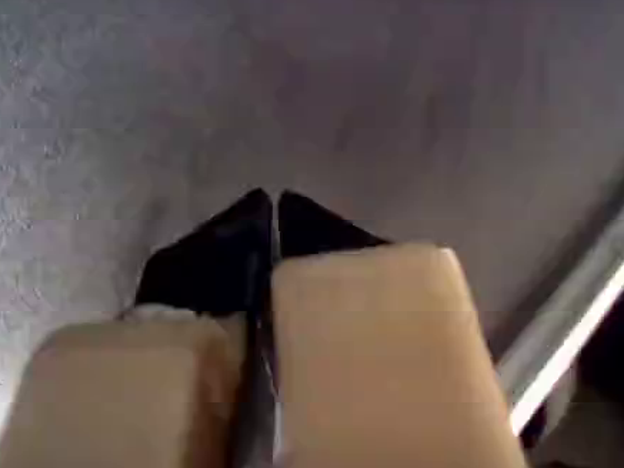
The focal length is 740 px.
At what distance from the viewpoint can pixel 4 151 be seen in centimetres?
20.1

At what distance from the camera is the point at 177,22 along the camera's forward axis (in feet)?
0.710

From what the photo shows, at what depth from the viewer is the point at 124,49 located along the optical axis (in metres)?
0.211

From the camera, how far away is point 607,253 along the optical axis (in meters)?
0.471

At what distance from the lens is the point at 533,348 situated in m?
0.463

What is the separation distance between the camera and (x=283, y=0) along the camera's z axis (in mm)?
234

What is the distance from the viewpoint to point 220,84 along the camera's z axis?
0.234m

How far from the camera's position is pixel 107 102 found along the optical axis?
0.703ft
